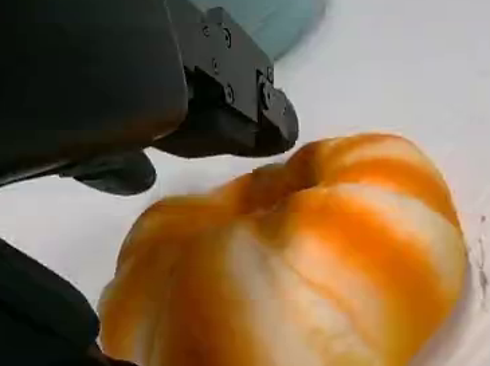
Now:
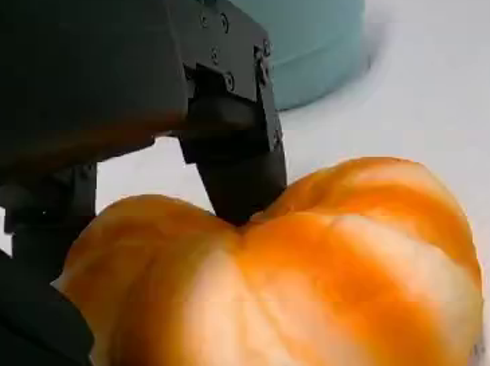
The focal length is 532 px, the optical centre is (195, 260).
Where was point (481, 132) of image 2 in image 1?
[434, 57]
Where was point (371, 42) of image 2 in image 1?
out of view
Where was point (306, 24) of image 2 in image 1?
out of view
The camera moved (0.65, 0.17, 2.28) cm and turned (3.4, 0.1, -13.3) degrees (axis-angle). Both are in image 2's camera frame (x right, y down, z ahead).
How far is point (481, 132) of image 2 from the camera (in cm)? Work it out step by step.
In image 1: (434, 57)
Lens distortion: small
Corrected for the turn = (434, 57) rotated by (-3.4, -0.1, 13.3) degrees = (465, 151)
Disparity in y = 151 − 132 = 19 px
Pixels from centre = 151 − 260 = -109 px
Depth = (focal length × move down − pixels from centre × move ahead) / disparity = (532 × 0.17 − (-109) × 2.28) / 19 = (90.44 − (-248.52)) / 19 = 338.96 / 19 = 17.8 cm
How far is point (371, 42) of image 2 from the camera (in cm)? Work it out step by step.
In image 1: out of view, so can't triangulate
Estimated depth ≈ 25.1 cm
